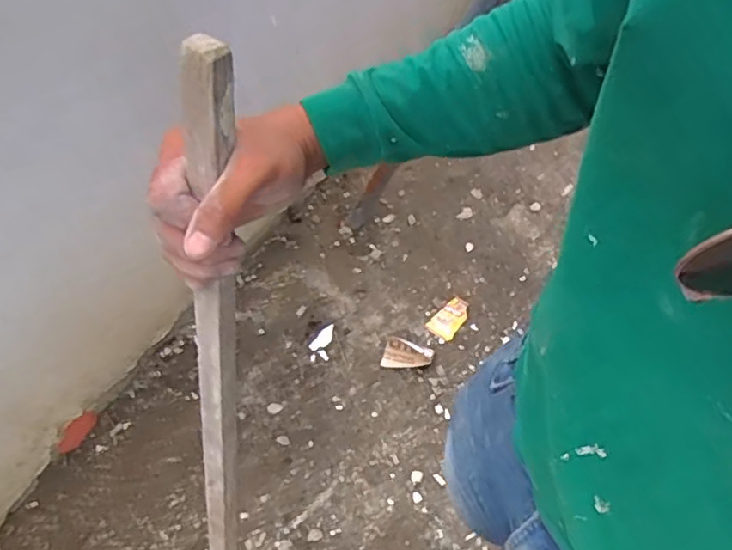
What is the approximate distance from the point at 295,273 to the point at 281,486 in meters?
0.574

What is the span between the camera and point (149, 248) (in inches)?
53.02

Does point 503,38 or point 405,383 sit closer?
point 503,38

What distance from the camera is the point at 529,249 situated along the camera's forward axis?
172.6 centimetres

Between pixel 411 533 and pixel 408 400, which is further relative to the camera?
pixel 408 400

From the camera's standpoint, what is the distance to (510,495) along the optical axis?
0.573m

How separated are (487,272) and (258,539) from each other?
875 mm

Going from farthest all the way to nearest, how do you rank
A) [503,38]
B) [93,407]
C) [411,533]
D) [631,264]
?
[93,407]
[411,533]
[503,38]
[631,264]

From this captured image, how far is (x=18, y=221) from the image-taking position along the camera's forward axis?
1.013 metres

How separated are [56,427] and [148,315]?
12.19 inches

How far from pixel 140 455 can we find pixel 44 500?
0.222 m

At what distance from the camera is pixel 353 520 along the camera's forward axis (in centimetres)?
135.5

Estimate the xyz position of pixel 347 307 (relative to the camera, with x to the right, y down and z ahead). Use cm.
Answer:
(-4.9, 8.5, 165.8)

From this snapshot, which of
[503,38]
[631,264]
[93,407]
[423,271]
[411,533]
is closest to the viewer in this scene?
[631,264]

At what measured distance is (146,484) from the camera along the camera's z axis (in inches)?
56.32

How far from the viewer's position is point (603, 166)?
24.2 cm

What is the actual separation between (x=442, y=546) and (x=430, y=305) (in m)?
0.583

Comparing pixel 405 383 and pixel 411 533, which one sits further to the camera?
pixel 405 383

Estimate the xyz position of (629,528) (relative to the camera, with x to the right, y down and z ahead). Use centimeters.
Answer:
(14.3, 13.8, 34.2)

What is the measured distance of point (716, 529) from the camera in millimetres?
276

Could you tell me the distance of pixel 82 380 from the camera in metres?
1.397

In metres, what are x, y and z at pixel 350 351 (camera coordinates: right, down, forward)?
(-0.038, 0.193, 1.579)

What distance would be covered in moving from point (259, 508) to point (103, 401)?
459mm
